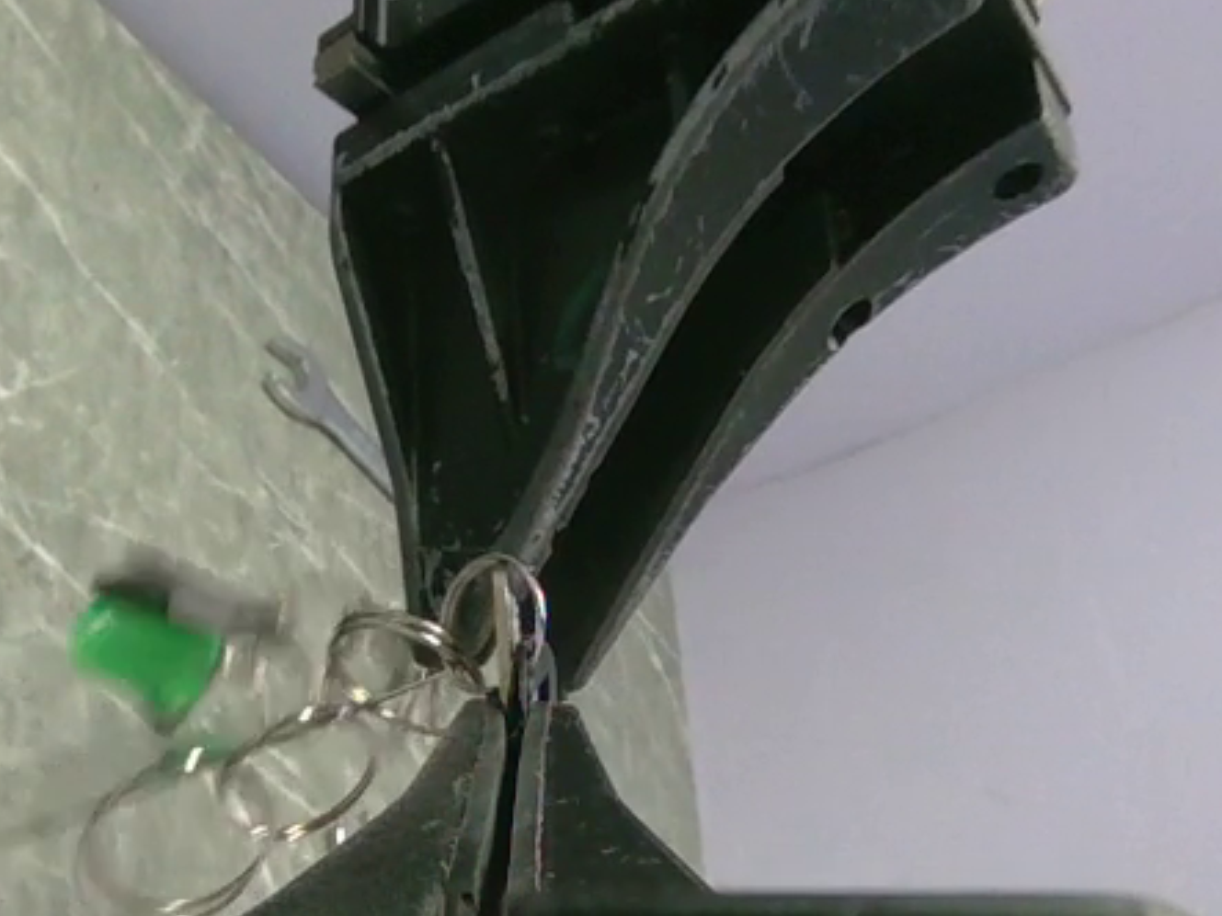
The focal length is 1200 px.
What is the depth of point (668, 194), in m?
0.158
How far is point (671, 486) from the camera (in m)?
0.194
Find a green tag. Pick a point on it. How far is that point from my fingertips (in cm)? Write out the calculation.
Where the fingertips would meet: pixel (527, 735), depth: about 14.9 cm
Green tag: pixel (142, 652), depth: about 48.0 cm
Forward = object depth - fingertip depth = 48.0 - 14.9 = 33.1 cm
Right of the fingertips: about -16.7 cm
Down from the fingertips: about 0.8 cm
Distance = sqrt(forward^2 + right^2 + down^2) = sqrt(33.1^2 + (-16.7)^2 + 0.8^2) = 37.1 cm
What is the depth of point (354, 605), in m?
0.617
